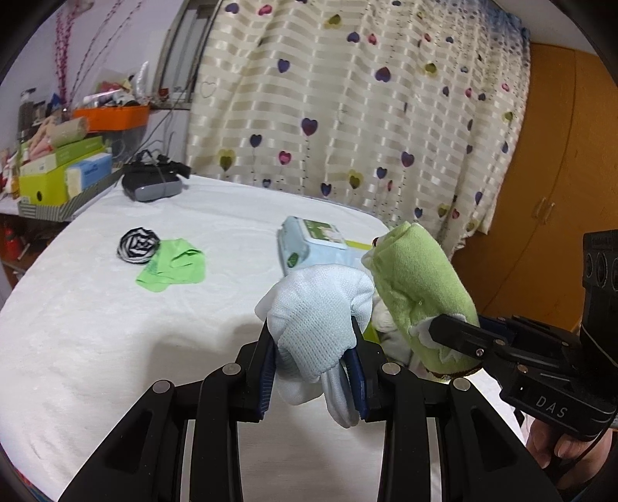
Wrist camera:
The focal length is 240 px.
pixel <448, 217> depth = 100 centimetres
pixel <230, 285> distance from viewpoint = 31 centimetres
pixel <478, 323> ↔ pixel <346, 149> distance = 78 centimetres
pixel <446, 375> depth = 13 centimetres
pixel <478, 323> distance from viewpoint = 13 centimetres
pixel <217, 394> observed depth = 6 centimetres
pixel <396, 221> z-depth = 103 centimetres
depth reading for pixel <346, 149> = 77 centimetres
